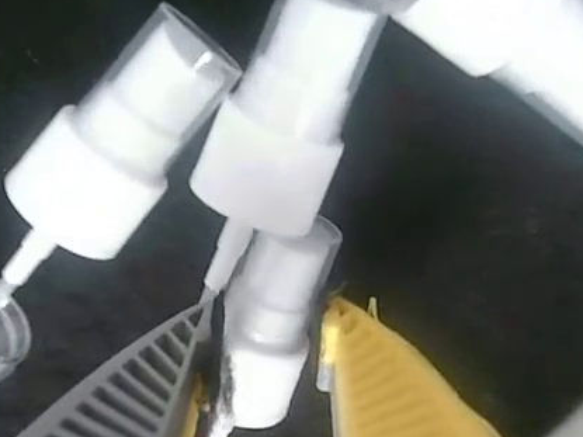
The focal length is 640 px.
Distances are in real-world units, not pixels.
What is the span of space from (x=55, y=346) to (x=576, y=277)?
114 millimetres

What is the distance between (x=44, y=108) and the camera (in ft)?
0.416

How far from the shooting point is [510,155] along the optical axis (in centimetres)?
12.1

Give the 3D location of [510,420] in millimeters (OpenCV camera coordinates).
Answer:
(49, 45, 143)

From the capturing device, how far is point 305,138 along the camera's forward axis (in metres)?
0.108

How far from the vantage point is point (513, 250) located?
0.419 feet

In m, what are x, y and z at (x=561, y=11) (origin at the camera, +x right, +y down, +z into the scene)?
(0.040, -0.031, 0.097)

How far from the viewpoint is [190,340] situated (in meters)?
0.119

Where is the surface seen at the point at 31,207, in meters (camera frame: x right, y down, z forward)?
(-0.046, -0.002, 0.113)

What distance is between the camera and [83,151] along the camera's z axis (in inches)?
4.35

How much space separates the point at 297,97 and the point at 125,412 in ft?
0.189

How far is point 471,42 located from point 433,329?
0.063m

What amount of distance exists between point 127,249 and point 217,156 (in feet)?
0.123

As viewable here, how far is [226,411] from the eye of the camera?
12.8 centimetres

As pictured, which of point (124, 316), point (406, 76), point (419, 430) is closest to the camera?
point (419, 430)

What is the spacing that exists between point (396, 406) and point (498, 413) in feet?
0.168

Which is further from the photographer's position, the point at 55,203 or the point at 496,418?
the point at 496,418

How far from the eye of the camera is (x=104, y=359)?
14.7cm

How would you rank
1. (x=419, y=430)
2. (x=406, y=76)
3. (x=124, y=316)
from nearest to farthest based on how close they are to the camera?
(x=419, y=430) < (x=406, y=76) < (x=124, y=316)

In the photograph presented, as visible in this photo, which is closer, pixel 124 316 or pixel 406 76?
pixel 406 76

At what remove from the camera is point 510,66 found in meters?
0.102

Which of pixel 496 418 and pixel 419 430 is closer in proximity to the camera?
pixel 419 430

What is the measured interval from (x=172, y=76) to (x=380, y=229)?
51mm
